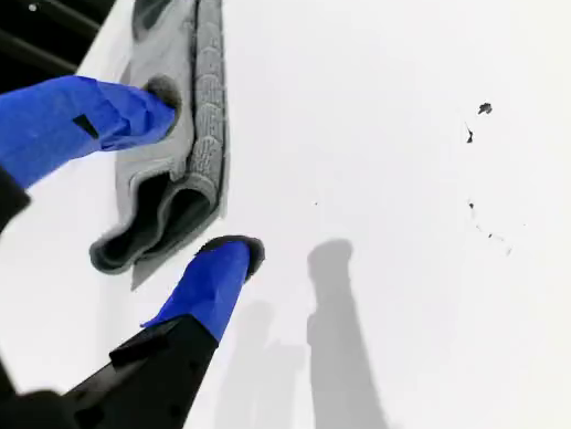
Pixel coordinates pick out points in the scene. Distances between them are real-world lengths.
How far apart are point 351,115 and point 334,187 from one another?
1.11 inches

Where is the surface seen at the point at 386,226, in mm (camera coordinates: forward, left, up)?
(151, -30, -3)

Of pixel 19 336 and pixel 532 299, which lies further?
pixel 19 336

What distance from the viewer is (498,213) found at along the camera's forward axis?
124 millimetres

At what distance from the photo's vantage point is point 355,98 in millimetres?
184

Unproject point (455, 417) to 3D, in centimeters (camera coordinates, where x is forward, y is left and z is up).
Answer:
(11.7, -3.9, -4.7)

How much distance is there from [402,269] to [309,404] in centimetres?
5.0

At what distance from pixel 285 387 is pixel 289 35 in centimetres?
16.2

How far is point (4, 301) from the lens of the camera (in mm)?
493

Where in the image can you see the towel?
[176,191]

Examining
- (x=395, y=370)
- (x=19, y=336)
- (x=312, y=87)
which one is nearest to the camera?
(x=395, y=370)

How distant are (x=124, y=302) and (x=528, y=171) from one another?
229mm

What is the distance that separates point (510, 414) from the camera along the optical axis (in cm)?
10.8

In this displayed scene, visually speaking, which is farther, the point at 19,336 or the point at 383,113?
the point at 19,336

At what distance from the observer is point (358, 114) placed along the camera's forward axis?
0.179m

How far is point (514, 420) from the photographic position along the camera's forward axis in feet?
0.353

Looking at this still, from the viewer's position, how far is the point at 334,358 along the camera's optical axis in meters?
0.151

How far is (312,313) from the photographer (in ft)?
0.540
